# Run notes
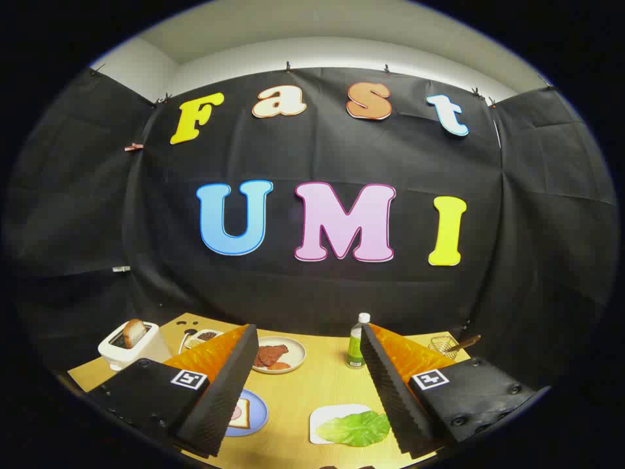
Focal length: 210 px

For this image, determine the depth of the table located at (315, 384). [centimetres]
Roughly 43.5 cm from the viewpoint.
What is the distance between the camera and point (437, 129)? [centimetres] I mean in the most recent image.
I'd say 69.2 cm.
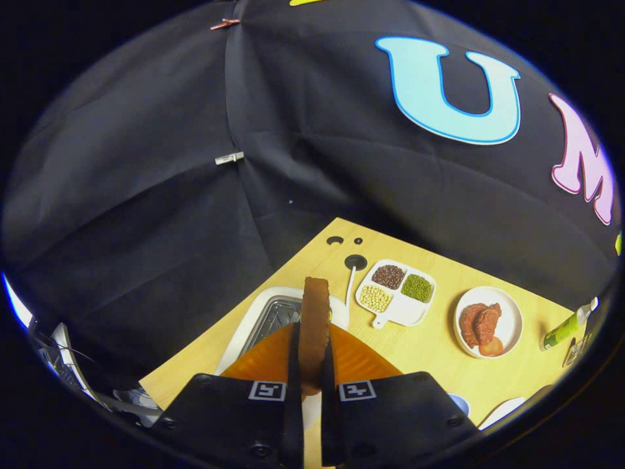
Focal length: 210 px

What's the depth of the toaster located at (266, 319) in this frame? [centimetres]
About 23.5 cm from the camera.
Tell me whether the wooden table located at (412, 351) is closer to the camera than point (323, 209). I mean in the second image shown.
yes
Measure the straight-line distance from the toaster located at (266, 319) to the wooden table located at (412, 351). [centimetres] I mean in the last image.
Best guess: 28.2 cm.
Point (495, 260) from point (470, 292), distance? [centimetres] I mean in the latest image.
approx 18.6 cm
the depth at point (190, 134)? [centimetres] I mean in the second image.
About 48.7 cm from the camera.
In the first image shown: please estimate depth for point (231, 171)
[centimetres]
About 77.3 cm from the camera.
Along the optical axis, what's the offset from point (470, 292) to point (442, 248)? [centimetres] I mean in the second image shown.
Point (442, 248) sits 16.6 cm further back.
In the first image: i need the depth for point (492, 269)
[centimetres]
Approximately 69.5 cm.
